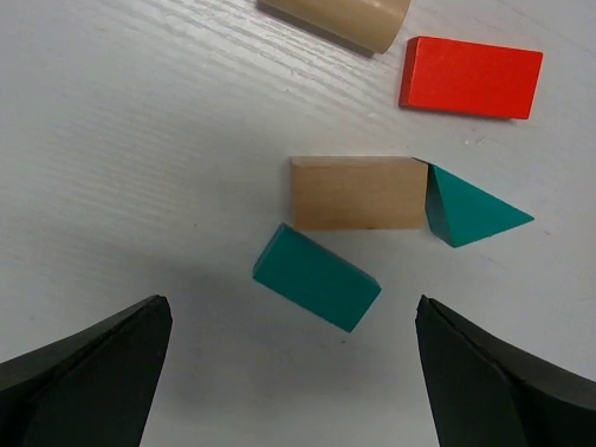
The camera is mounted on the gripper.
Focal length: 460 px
the tan cylinder L-R distance from jaws: right by 2.1 centimetres
remaining TCP advance to the red block at column 452, row 76: 8.1 centimetres
the teal block at column 295, row 267 distance from lens: 19.1 centimetres
side offset from the jaws to the red block at column 452, row 76: right by 5.8 centimetres
forward gap from the fingertips along the tool axis to the tan cylinder: 8.1 centimetres
